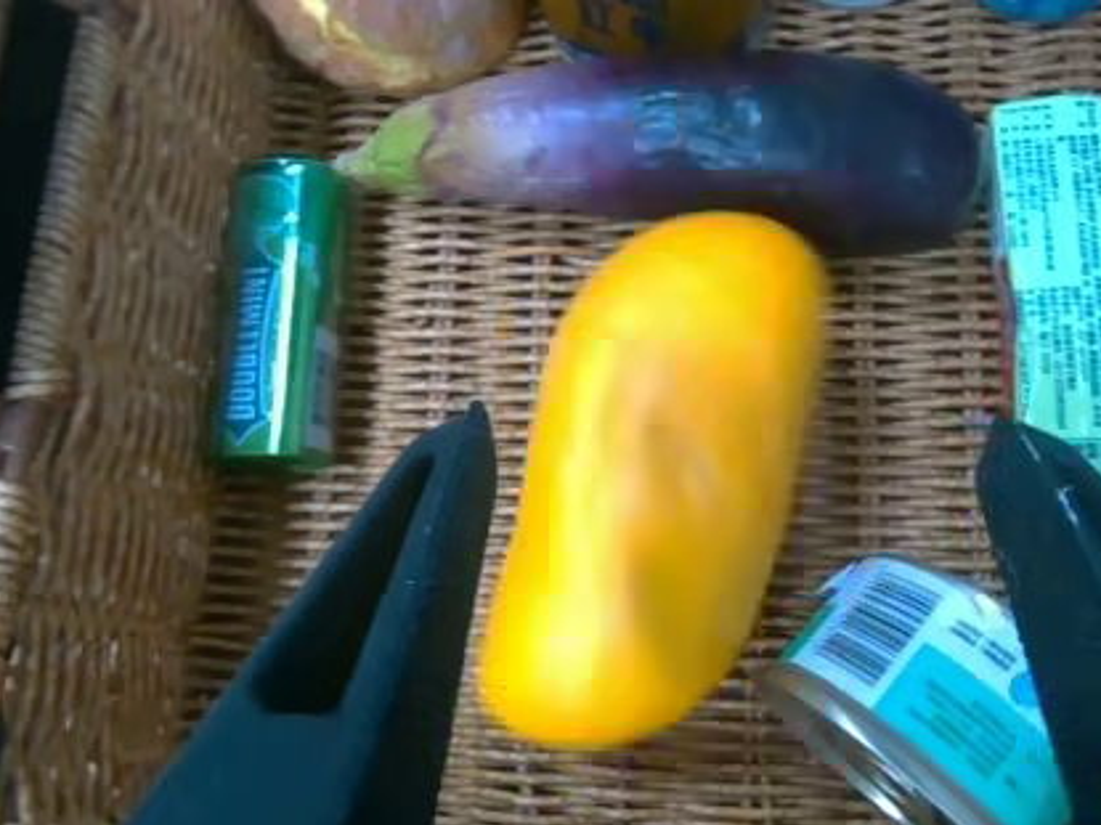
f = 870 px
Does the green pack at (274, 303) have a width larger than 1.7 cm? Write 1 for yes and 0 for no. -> 1
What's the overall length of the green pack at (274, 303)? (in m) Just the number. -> 0.085
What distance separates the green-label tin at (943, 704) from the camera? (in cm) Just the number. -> 15.2
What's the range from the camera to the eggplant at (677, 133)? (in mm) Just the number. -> 207
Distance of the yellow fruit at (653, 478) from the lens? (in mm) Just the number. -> 168
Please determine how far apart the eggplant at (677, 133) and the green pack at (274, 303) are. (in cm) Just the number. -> 11.3
